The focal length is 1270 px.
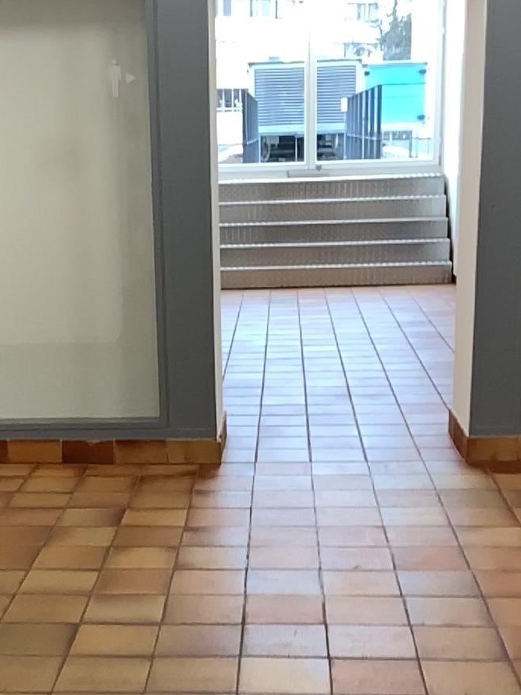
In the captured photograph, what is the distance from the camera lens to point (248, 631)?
377 centimetres

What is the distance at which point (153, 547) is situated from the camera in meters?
4.55

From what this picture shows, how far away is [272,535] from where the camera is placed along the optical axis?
467cm

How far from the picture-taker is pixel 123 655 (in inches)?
141

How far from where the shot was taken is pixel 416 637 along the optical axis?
146 inches
